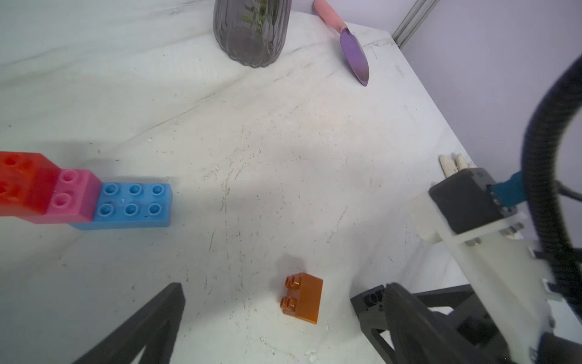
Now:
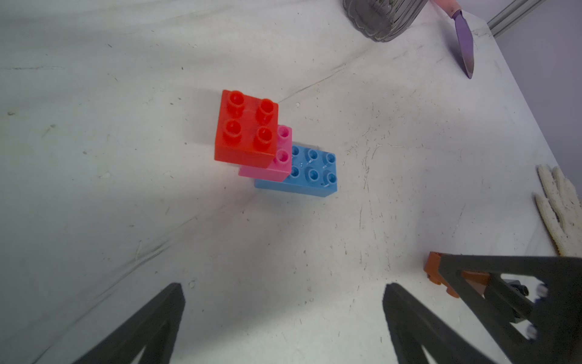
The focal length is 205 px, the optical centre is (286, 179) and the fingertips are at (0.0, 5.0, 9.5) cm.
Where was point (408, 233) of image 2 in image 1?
[272, 247]
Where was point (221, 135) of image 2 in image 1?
out of view
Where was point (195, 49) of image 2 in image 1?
[29, 105]
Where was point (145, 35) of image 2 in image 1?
out of view
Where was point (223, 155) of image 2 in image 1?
out of view
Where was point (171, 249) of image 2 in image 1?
out of view
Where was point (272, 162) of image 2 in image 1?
[50, 208]
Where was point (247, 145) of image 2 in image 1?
out of view
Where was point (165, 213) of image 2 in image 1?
out of view
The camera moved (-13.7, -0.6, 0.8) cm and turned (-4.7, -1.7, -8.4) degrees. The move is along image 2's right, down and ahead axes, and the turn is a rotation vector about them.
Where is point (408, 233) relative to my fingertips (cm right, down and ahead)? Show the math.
Same point in image 1: (272, 247)
Lens distortion: small
With the camera's turn undone = (272, 247) rotated by (4.7, 1.7, 8.4) degrees = (270, 226)
Disparity in x = 270 − 408 = -138 px
Pixels from centre = 270 − 286 = -16 px
Depth = (focal length × move right − pixels from centre × move ahead) ÷ disparity = (205 × (-13.7) − (-16) × 0.8) ÷ (-138) = (-2808.5 − (-12.8)) ÷ (-138) = -2795.7 ÷ (-138) = 20.3 cm
Right of the camera ≈ 12.2 cm
Down from the camera ≈ 5.0 cm
Offset = (right, down, depth) − fingertips = (12.2, 5.0, 20.3) − (0.0, 5.0, 9.5) = (12.2, 0.0, 10.8) cm
Between the fingers? no
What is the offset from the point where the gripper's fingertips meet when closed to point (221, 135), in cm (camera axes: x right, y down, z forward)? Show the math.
Same point in image 1: out of view, so can't triangulate
Estimated depth ≈ 10.2 cm
Right of the camera ≈ -3.2 cm
Down from the camera ≈ -2.0 cm
Offset = (right, down, depth) − fingertips = (-3.2, -2.0, 10.2) − (0.0, 5.0, 9.5) = (-3.2, -7.0, 0.7) cm
Between the fingers? no
